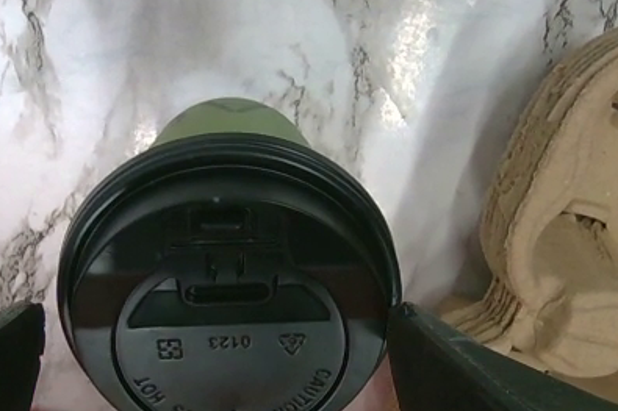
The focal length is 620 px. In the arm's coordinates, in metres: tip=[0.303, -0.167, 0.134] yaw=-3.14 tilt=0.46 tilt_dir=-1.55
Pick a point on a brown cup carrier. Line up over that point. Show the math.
Brown cup carrier: at (609, 224)
Spot straight below the gripper: (214, 315)
Gap right in the picture ~ 0.157 m
Gap up in the picture ~ -0.016 m (measured in the arm's xy plane; from this camera angle, the point appears above the landing spot)
Picture right, in the arm's axes = (cos(yaw), sin(yaw)) = (cos(-3.14), sin(-3.14)) = (-1.000, -0.002)
Picture up, in the arm's axes = (-sin(yaw), cos(yaw)) = (0.002, -1.000)
Move = gap right * picture right + gap up * picture up = 0.157 * (-1.000, -0.002) + (-0.016) * (0.002, -1.000) = (-0.157, 0.016) m
New position = tip + move = (0.303, -0.167) + (-0.157, 0.016) = (0.146, -0.151) m
Length of the move = sqrt((-0.157)**2 + 0.016**2) = 0.158 m
Lined up before the move (within 0.02 m)? 0.158 >= 0.02, so no
